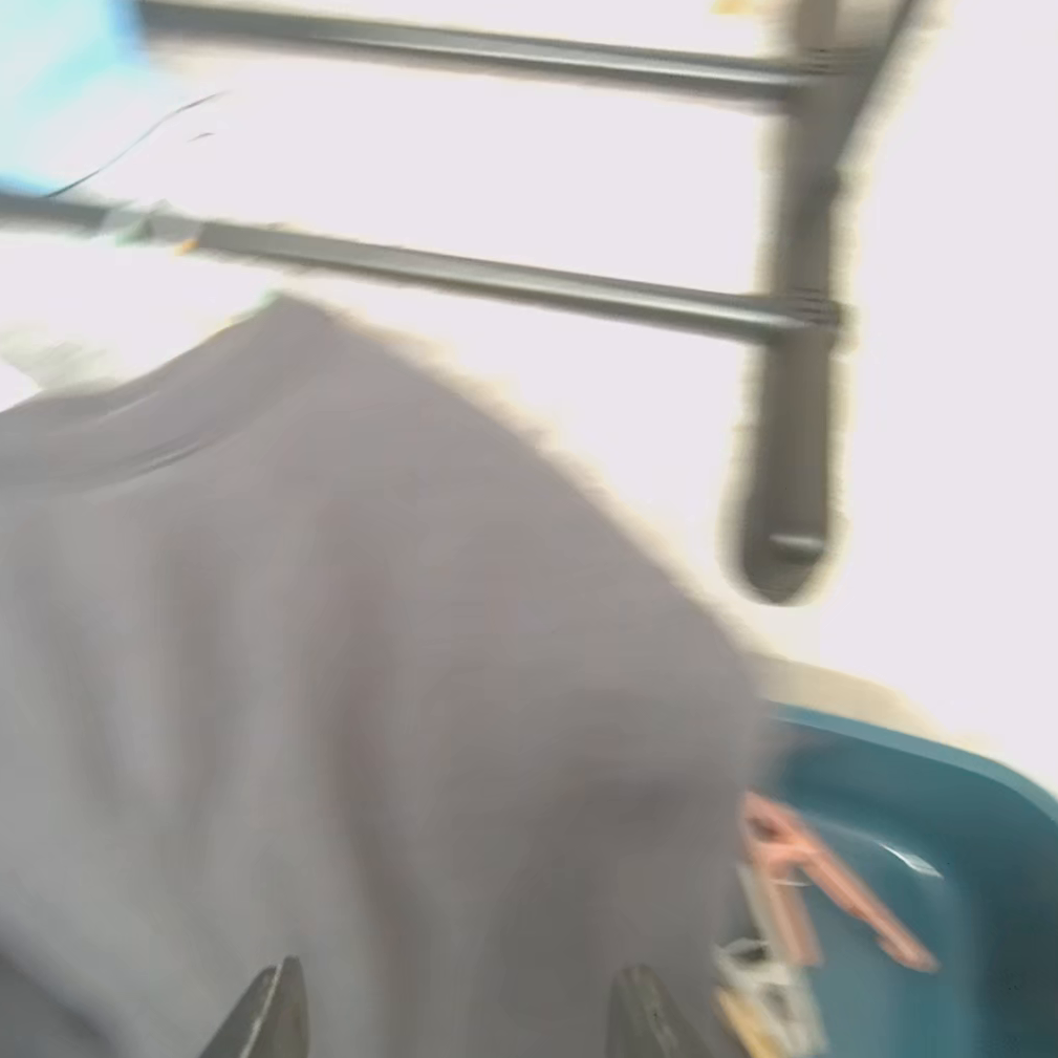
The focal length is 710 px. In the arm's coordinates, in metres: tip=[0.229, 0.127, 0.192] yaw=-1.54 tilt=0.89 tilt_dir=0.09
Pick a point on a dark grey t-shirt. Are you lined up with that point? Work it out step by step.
Dark grey t-shirt: at (201, 669)
Going straight down, the gripper lands at: (491, 963)
Error right in the image ≈ -0.066 m
Error up in the image ≈ 0.061 m
Image right, in the arm's axes = (cos(yaw), sin(yaw)) = (cos(-1.54), sin(-1.54)) = (0.031, -1.000)
Image up, in the arm's axes = (-sin(yaw), cos(yaw)) = (1.000, 0.031)
Move = error right × image right + error up × image up = -0.066 × (0.031, -1.000) + 0.061 × (1.000, 0.031) = (0.059, 0.068) m
New position = tip + move = (0.229, 0.127) + (0.059, 0.068) = (0.288, 0.195) m
Distance to move = √(0.059² + 0.068²) = 0.090 m
Lined up (within 0.02 m)? 0.090 ≥ 0.02, so no
